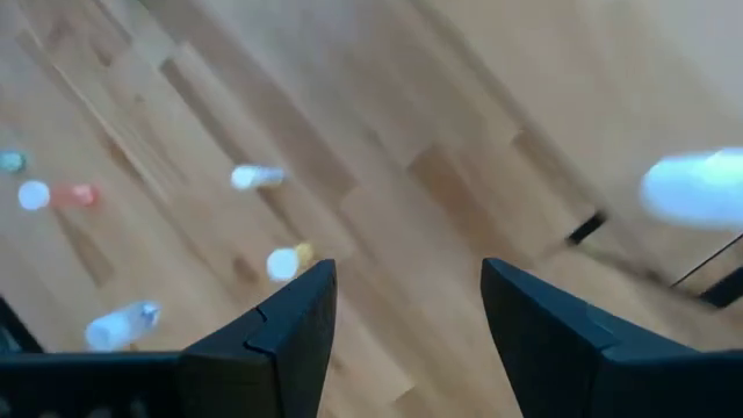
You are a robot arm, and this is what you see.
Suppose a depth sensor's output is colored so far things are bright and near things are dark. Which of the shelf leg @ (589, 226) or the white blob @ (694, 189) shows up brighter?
The shelf leg.
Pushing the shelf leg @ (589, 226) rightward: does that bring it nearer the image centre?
No.
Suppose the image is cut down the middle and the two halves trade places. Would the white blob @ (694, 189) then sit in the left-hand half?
Yes.
